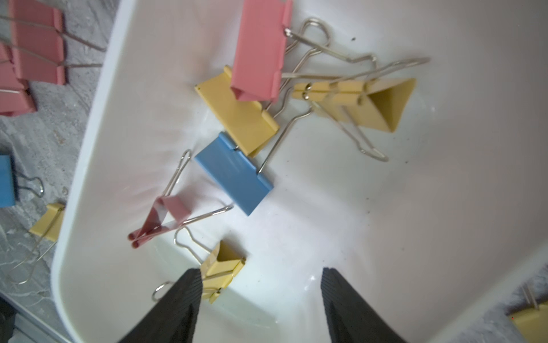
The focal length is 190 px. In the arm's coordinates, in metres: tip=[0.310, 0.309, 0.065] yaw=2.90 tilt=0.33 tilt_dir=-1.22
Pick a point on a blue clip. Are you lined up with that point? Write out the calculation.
Blue clip: pixel (221, 160)
Going straight down, the gripper lands at: (277, 228)
Gap right in the picture ≈ -0.038 m
Gap up in the picture ≈ 0.048 m
Picture right, in the arm's axes = (cos(yaw), sin(yaw)) = (cos(2.90), sin(2.90)) = (-0.971, 0.239)
Picture up, in the arm's axes = (-sin(yaw), cos(yaw)) = (-0.239, -0.971)
Move = gap right * picture right + gap up * picture up = -0.038 * (-0.971, 0.239) + 0.048 * (-0.239, -0.971) = (0.025, -0.056) m
New position = tip + move = (0.310, 0.309) + (0.025, -0.056) = (0.335, 0.253) m
Length of the move = sqrt(0.025^2 + (-0.056)^2) = 0.061 m
Lined up (within 0.02 m)? 0.061 >= 0.02, so no
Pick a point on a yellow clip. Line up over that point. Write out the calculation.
Yellow clip: pixel (250, 125)
Going straight down, the gripper lands at: (277, 228)
Gap right in the picture ≈ -0.015 m
Gap up in the picture ≈ 0.069 m
Picture right, in the arm's axes = (cos(yaw), sin(yaw)) = (cos(2.90), sin(2.90)) = (-0.971, 0.239)
Picture up, in the arm's axes = (-sin(yaw), cos(yaw)) = (-0.239, -0.971)
Move = gap right * picture right + gap up * picture up = -0.015 * (-0.971, 0.239) + 0.069 * (-0.239, -0.971) = (-0.002, -0.071) m
New position = tip + move = (0.310, 0.309) + (-0.002, -0.071) = (0.308, 0.238) m
Length of the move = sqrt((-0.002)^2 + (-0.071)^2) = 0.071 m
Lined up before moving (within 0.02 m)? 0.071 >= 0.02, so no
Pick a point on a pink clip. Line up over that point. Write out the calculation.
Pink clip: pixel (265, 15)
Going straight down, the gripper lands at: (277, 228)
Gap right in the picture ≈ -0.005 m
Gap up in the picture ≈ 0.120 m
Picture right, in the arm's axes = (cos(yaw), sin(yaw)) = (cos(2.90), sin(2.90)) = (-0.971, 0.239)
Picture up, in the arm's axes = (-sin(yaw), cos(yaw)) = (-0.239, -0.971)
Move = gap right * picture right + gap up * picture up = -0.005 * (-0.971, 0.239) + 0.120 * (-0.239, -0.971) = (-0.024, -0.118) m
New position = tip + move = (0.310, 0.309) + (-0.024, -0.118) = (0.286, 0.191) m
Length of the move = sqrt((-0.024)^2 + (-0.118)^2) = 0.120 m
Lined up before moving (within 0.02 m)? 0.120 >= 0.02, so no
